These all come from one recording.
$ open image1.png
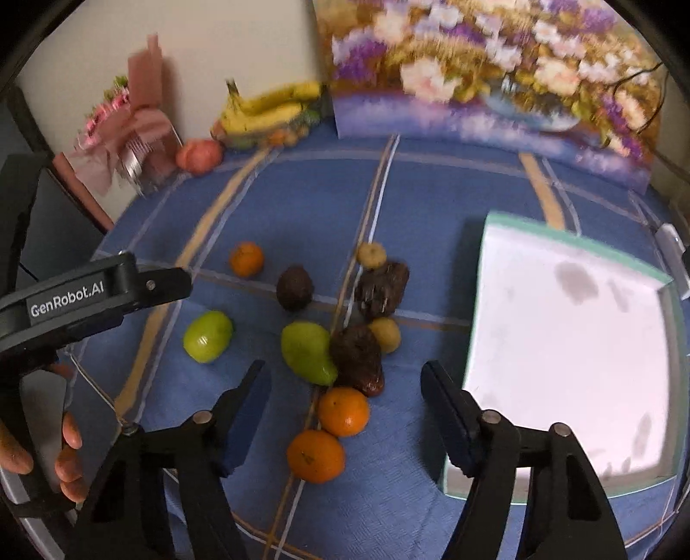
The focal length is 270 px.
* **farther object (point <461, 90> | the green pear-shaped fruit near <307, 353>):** point <461, 90>
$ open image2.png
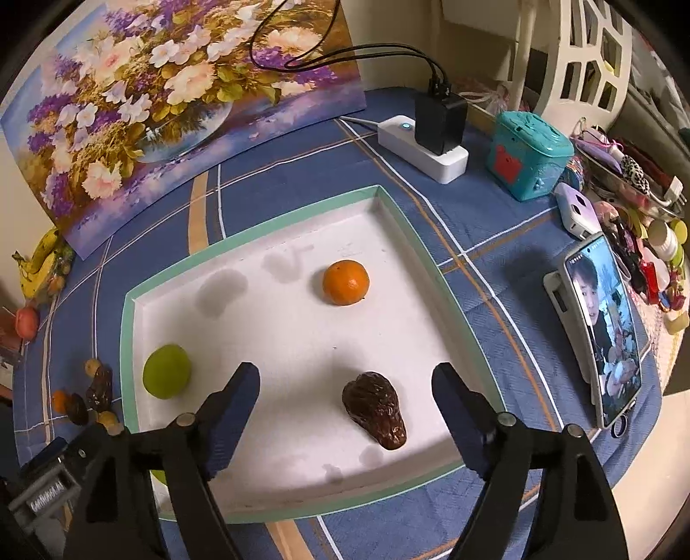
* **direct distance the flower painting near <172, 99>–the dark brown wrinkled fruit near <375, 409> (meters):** 0.431
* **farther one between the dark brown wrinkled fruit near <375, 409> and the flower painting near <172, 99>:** flower painting
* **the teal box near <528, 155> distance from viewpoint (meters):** 0.187
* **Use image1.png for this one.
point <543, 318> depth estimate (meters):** 0.177
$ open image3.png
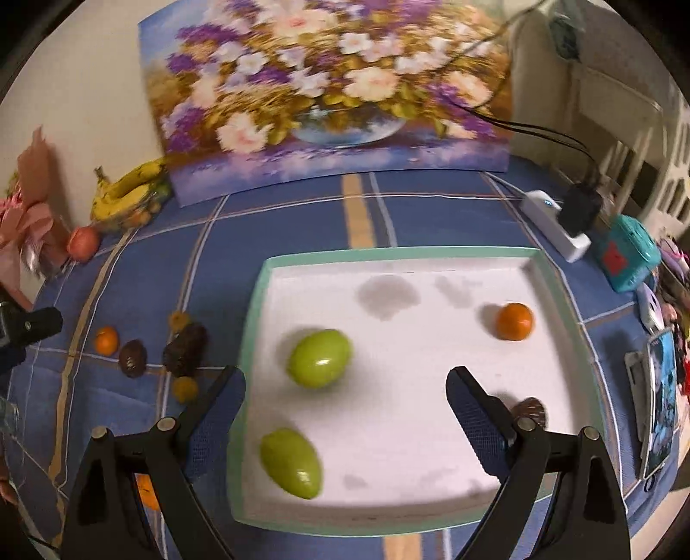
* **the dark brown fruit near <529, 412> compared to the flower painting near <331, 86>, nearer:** dark brown fruit
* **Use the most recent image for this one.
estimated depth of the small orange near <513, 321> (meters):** 0.186
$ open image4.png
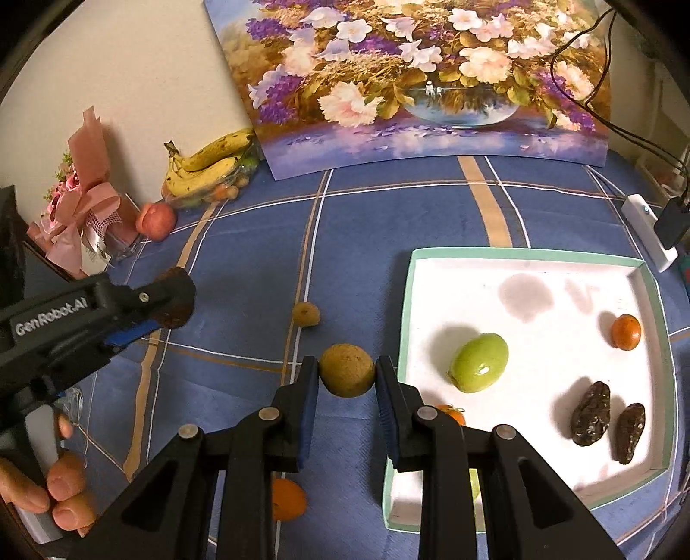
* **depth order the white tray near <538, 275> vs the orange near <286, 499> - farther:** white tray
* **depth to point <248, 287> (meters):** 0.295
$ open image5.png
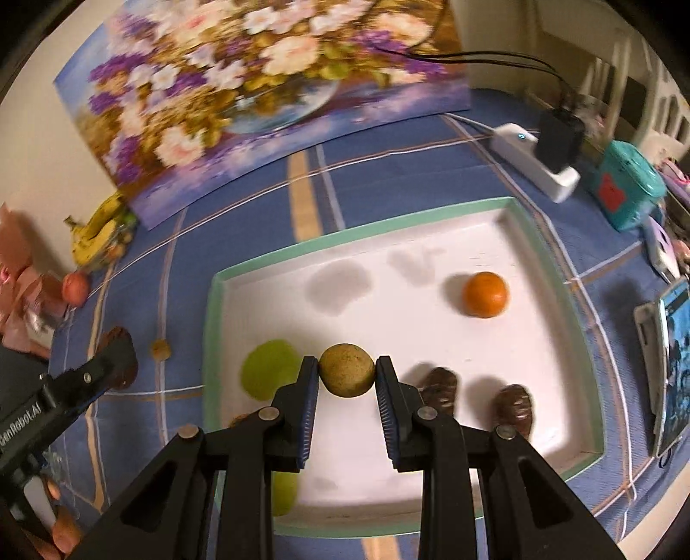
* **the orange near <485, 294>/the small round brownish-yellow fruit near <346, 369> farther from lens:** orange
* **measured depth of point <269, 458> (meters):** 0.063
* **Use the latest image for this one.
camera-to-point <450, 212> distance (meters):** 0.203
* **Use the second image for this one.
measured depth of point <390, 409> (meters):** 0.147
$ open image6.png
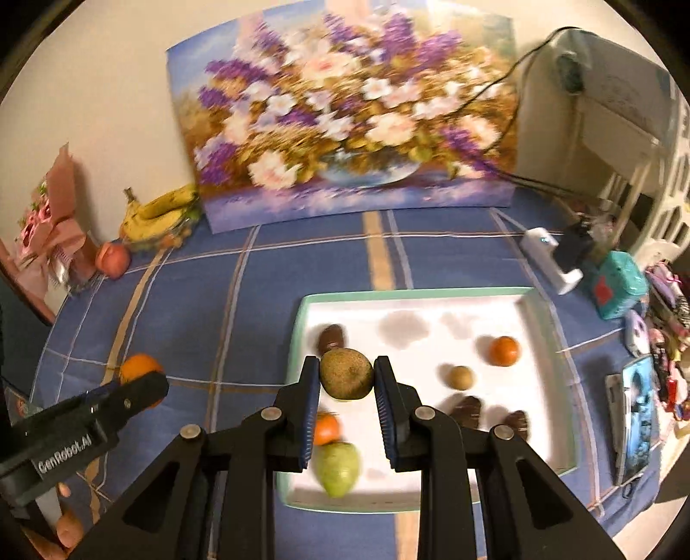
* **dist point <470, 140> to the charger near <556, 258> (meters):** 0.233
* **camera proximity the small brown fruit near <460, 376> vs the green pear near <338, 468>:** green pear
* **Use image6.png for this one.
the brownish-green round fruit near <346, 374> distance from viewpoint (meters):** 0.107
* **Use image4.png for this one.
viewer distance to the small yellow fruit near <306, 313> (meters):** 0.237
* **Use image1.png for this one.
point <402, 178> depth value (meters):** 0.288
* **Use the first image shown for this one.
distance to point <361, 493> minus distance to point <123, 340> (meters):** -0.112
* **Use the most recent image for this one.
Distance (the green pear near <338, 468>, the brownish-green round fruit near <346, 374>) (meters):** 0.132
